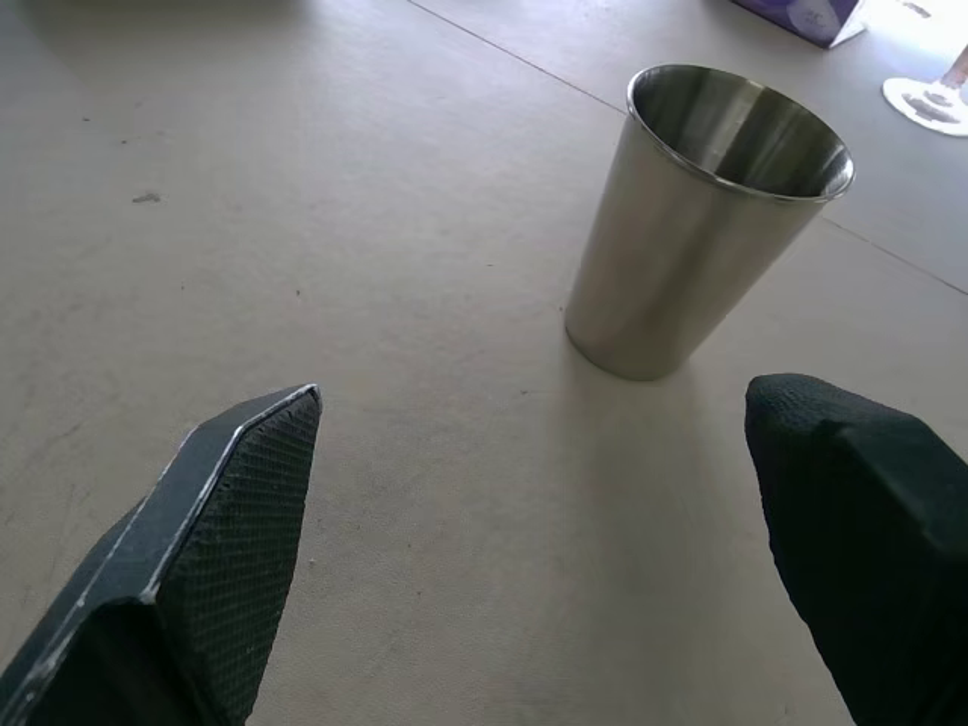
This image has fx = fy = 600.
Which way should the gripper drift, left or right, to bump into the metal cup?
A. right B. left
A
For someone behind the camera facing the same way, is the metal cup on their left-hand side?
A. yes B. no
B
